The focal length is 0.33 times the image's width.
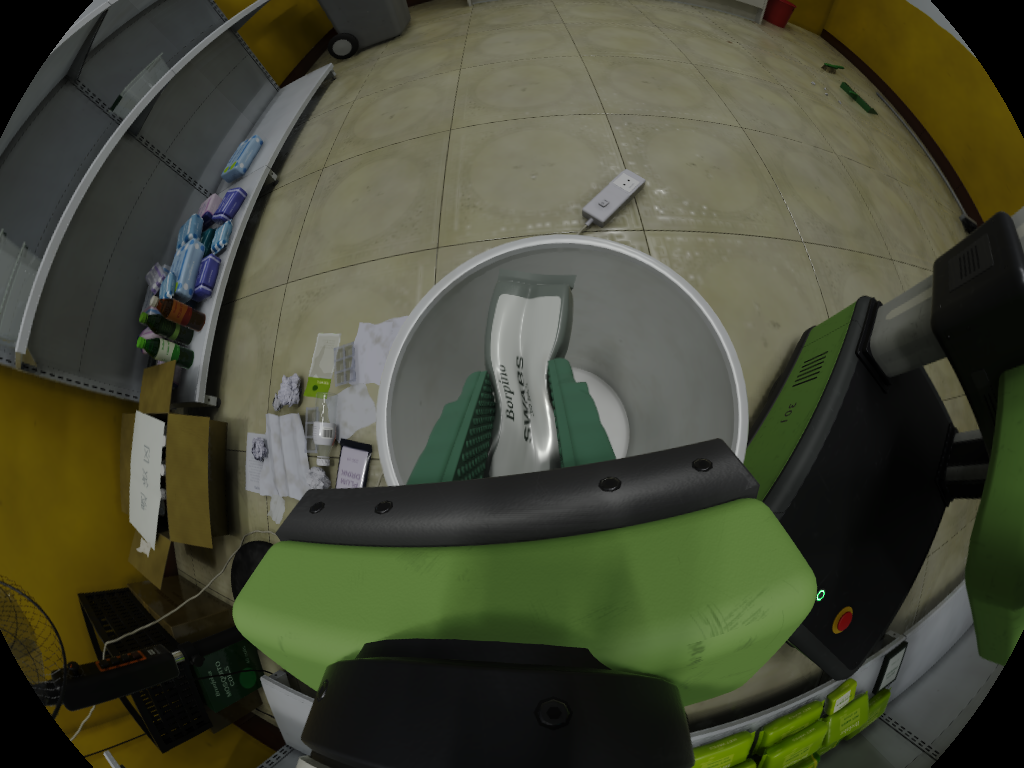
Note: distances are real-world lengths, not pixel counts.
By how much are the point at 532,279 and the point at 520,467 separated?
12.1cm

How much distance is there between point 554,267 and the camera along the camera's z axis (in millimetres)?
361

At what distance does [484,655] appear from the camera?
3.2 cm

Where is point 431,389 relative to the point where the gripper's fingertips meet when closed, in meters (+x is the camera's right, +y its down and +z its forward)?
(-0.101, 0.006, 0.214)

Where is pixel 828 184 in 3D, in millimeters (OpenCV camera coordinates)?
(1091, -688, 668)

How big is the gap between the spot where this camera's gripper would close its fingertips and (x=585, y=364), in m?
0.47

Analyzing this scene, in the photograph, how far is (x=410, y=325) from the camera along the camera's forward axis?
0.32 metres

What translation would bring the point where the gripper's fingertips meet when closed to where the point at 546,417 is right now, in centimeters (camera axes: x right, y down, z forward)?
(1.3, 1.7, -0.8)

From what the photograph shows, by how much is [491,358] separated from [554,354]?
0.113 ft

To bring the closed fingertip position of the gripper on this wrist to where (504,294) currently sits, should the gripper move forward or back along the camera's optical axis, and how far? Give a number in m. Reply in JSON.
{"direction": "forward", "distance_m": 0.020}

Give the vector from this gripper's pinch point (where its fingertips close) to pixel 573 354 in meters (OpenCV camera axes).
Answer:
(0.106, -0.054, 0.422)

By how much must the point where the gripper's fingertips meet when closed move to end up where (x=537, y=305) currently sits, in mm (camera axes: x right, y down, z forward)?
(10, -48, 15)

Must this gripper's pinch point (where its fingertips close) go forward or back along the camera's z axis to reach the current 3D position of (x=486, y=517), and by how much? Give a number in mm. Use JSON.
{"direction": "back", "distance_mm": 122}

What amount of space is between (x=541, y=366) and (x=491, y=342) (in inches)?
1.26

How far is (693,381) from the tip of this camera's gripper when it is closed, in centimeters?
26.1

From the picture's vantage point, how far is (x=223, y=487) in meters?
0.73

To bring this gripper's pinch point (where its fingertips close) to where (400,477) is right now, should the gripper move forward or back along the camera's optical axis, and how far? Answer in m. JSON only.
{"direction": "forward", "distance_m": 0.114}

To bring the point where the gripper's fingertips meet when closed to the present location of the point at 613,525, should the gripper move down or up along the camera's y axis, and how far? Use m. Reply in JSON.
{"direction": "down", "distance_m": 0.025}

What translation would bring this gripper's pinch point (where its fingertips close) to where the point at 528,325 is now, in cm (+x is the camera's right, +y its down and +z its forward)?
(0.5, -3.5, 1.2)

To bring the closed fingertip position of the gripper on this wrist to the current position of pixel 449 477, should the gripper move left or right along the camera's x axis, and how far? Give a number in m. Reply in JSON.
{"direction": "left", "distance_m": 0.023}
